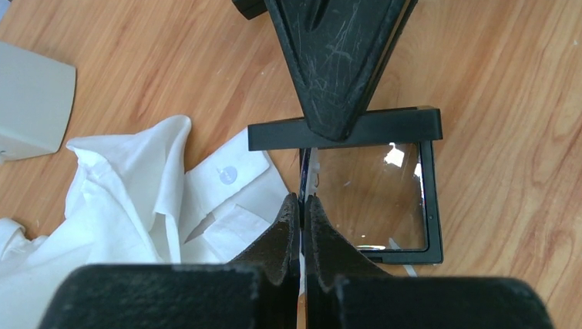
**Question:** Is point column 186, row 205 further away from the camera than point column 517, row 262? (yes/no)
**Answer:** yes

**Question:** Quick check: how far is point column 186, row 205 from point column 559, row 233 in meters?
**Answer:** 0.209

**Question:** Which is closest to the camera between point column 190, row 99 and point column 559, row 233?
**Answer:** point column 559, row 233

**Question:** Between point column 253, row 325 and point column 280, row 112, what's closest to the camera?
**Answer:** point column 253, row 325

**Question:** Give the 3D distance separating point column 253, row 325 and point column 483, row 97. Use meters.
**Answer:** 0.185

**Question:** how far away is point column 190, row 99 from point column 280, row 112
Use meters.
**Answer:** 0.087

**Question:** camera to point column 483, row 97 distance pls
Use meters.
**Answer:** 0.173

